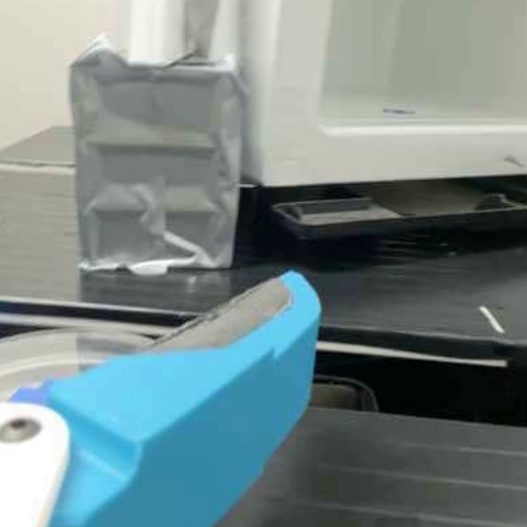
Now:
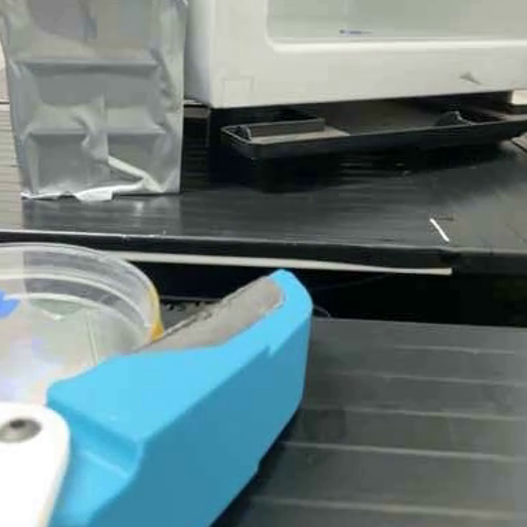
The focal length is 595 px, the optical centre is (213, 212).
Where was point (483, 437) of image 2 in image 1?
out of view
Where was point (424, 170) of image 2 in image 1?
[470, 252]
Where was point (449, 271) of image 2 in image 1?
[503, 363]
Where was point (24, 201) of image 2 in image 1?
[81, 272]
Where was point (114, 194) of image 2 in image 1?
[168, 267]
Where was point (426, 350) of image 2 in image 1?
[491, 455]
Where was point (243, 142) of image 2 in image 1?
[295, 221]
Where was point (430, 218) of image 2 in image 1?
[480, 306]
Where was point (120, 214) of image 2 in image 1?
[173, 289]
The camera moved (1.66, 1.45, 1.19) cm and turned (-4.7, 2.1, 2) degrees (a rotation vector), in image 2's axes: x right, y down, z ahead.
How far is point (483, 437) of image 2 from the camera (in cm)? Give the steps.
Same point in image 1: out of view, so can't triangulate
Estimated depth ≈ 15.6 cm
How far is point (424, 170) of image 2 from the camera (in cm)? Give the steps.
Same point in image 1: (470, 252)
Lens distortion: small
Without the rotation = (470, 252) rotated by (4.7, -2.1, -2) degrees = (445, 194)
Disparity in y = 194 − 170 = 24 px
Pixels from centre = 194 − 212 = -18 px
Depth = (focal length × move down − pixels from centre × move ahead) / disparity = (595 × 1.45 − (-18) × 1.19) / 24 = (862.75 − (-21.42)) / 24 = 884.17 / 24 = 36.8 cm
